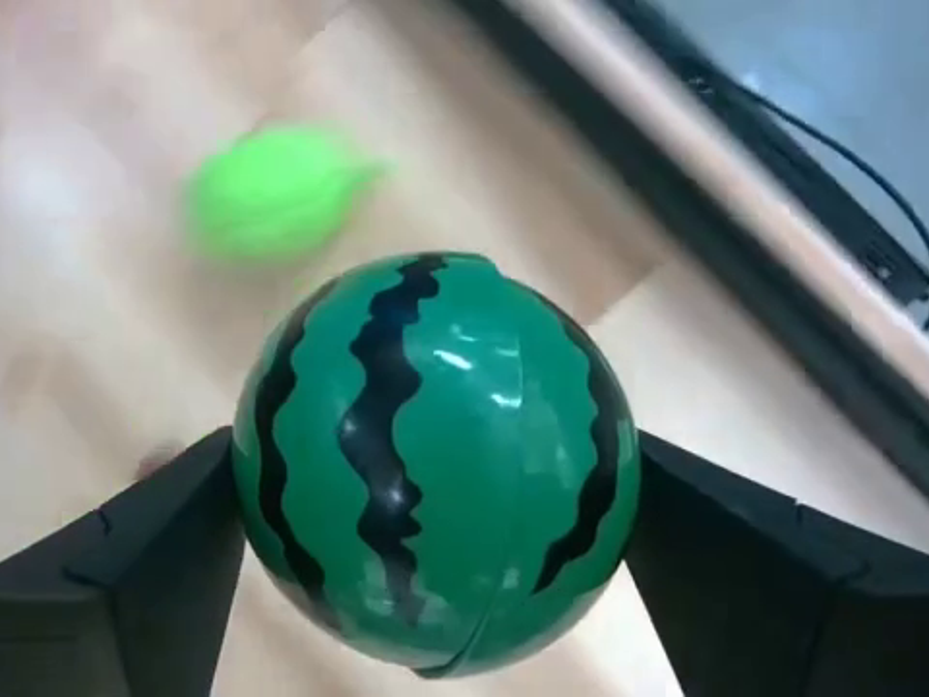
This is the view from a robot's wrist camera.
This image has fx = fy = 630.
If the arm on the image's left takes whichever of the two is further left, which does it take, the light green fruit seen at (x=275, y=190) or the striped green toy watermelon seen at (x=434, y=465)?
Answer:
The light green fruit.
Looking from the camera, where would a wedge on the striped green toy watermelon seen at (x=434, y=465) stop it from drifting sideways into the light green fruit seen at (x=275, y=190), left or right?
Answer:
Left.
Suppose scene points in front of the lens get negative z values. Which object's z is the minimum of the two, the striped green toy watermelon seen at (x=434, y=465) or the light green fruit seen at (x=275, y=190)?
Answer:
The light green fruit.
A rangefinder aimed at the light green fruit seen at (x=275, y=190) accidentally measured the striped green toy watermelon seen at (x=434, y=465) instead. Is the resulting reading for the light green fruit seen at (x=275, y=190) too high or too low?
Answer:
Too low.
